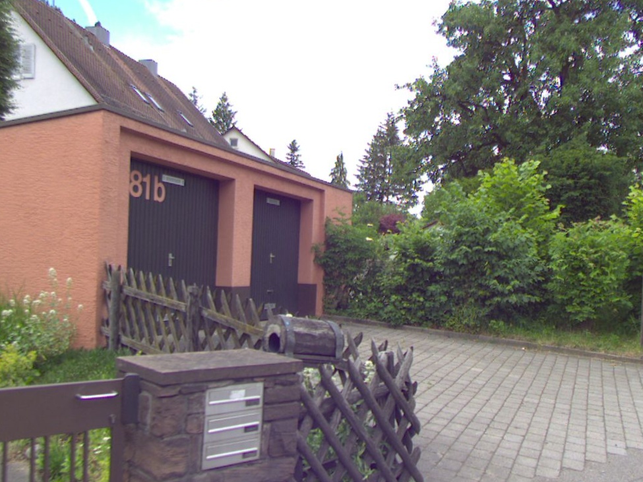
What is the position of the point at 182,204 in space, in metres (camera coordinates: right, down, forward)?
(-1.86, -0.46, 8.73)

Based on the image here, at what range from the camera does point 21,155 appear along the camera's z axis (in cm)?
730

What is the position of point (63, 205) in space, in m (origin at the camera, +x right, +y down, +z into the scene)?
(-2.79, -0.37, 7.05)

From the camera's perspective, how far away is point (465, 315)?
11.4m

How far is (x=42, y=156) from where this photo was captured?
23.6 feet

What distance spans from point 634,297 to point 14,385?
1123 cm

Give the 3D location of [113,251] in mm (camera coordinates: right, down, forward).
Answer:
(-2245, 113, 7014)

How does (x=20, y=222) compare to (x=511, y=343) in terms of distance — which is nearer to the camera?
(x=20, y=222)

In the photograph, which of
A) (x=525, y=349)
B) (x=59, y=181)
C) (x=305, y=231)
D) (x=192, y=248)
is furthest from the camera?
(x=305, y=231)

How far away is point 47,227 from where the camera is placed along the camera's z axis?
281 inches

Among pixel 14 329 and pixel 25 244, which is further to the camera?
pixel 25 244

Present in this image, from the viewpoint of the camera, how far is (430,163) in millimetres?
20900

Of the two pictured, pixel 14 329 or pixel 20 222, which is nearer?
pixel 14 329

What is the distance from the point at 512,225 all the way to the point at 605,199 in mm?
7179

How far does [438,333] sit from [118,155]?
20.6 ft

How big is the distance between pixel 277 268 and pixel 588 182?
29.0ft

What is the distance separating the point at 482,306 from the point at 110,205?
669 cm

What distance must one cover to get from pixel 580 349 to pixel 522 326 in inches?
37.7

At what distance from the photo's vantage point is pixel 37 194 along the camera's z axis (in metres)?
7.21

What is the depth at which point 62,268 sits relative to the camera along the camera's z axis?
7.02m

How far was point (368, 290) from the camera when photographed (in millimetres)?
12395

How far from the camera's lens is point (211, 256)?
948 cm

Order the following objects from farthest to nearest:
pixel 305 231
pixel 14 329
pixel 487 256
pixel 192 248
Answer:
pixel 305 231, pixel 487 256, pixel 192 248, pixel 14 329
